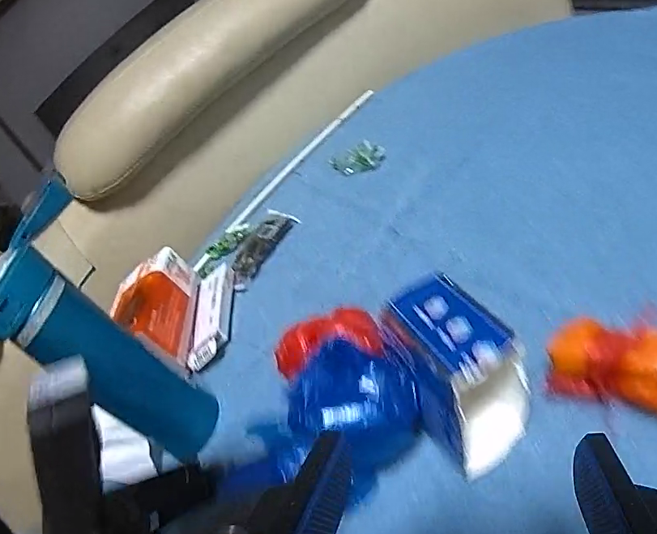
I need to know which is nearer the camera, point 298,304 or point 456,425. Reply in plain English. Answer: Going with point 456,425.
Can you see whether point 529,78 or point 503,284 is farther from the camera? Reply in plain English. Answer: Point 529,78 is the farther one.
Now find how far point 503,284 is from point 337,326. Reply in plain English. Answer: Close to 108 mm.
